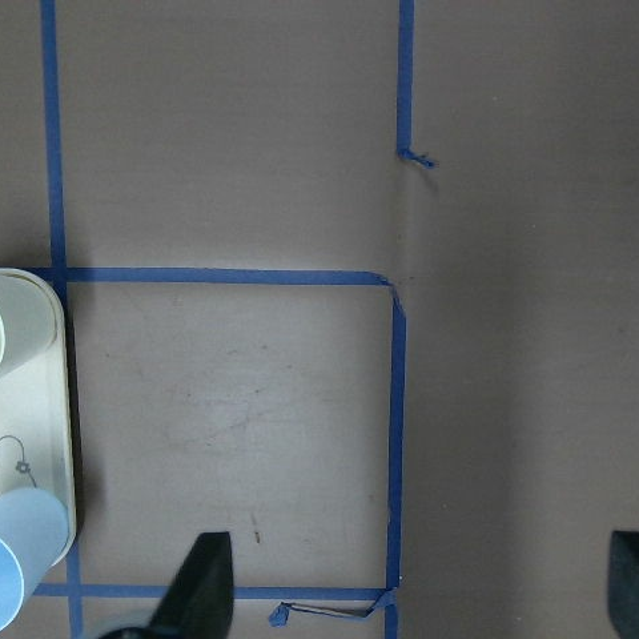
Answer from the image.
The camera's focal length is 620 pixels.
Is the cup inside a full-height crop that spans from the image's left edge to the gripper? Yes.
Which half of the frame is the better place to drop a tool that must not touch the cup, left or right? Right.
